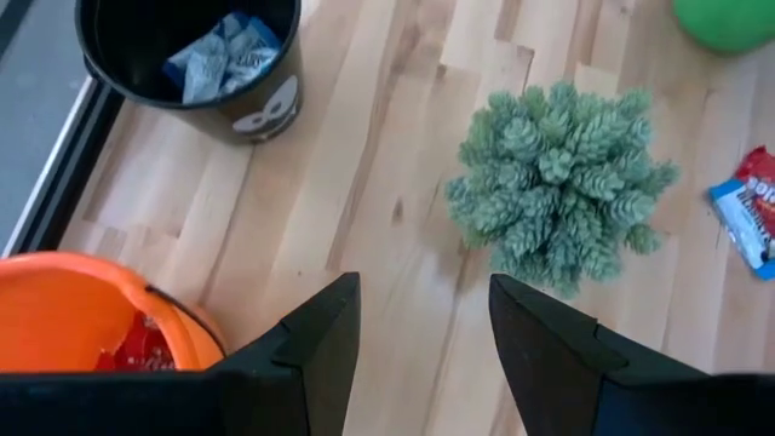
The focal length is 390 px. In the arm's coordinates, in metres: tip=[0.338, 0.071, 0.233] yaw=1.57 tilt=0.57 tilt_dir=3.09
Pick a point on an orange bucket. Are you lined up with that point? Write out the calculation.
Orange bucket: pixel (74, 297)
Where the gripper would land: (396, 302)
Error right in the picture: about -0.210 m
Error up in the picture: about 0.003 m
Picture right, in the arm's axes = (cos(yaw), sin(yaw)) = (cos(1.57), sin(1.57)) = (0.001, 1.000)
Picture up, in the arm's axes = (-sin(yaw), cos(yaw)) = (-1.000, 0.001)
Move = error right * picture right + error up * picture up = -0.210 * (0.001, 1.000) + 0.003 * (-1.000, 0.001) = (-0.003, -0.210) m
Goal = tip + move = (0.338, 0.071) + (-0.003, -0.210) = (0.335, -0.139) m
Distance to move = sqrt((-0.003)^2 + (-0.210)^2) = 0.210 m
Lined up (within 0.02 m)? 0.210 >= 0.02, so no
